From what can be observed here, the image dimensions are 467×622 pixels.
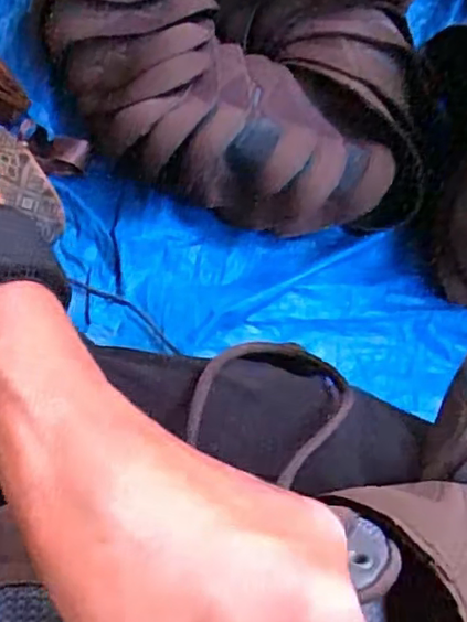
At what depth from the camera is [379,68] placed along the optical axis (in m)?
0.77

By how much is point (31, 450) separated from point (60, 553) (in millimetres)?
23

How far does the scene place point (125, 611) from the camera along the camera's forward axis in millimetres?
157

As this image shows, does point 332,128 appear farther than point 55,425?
Yes

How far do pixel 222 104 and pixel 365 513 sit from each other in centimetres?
56.6

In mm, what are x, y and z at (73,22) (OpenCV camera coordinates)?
(-190, -345, 792)

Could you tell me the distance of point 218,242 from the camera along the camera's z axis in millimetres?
789

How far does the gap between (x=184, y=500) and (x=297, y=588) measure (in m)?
0.03

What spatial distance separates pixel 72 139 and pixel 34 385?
0.63m

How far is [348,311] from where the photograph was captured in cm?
77.7

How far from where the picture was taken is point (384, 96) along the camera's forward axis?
2.513ft

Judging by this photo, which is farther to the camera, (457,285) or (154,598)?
(457,285)

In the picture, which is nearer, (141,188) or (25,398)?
(25,398)

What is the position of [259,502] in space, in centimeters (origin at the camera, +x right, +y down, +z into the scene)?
(0.6, 4.6, 17.8)

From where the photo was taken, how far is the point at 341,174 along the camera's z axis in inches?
30.60

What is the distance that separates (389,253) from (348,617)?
26.01 inches

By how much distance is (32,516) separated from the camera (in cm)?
16.1

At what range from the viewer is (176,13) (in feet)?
2.52

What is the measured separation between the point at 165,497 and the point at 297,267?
622mm

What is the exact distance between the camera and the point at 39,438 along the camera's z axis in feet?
0.53

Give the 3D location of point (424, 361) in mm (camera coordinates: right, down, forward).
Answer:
(201, 51, 784)
